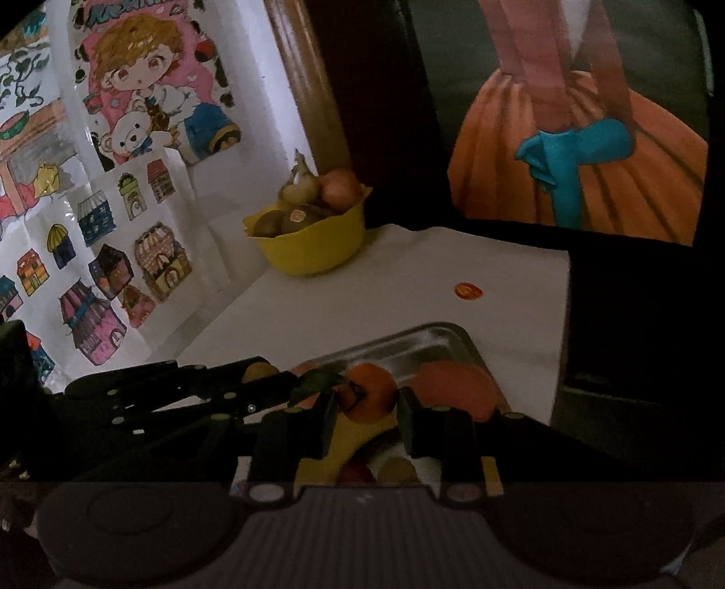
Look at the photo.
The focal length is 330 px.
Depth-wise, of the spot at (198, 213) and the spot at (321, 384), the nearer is the spot at (321, 384).
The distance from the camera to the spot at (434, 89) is 568 millimetres.
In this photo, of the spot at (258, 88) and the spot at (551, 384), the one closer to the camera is the spot at (551, 384).
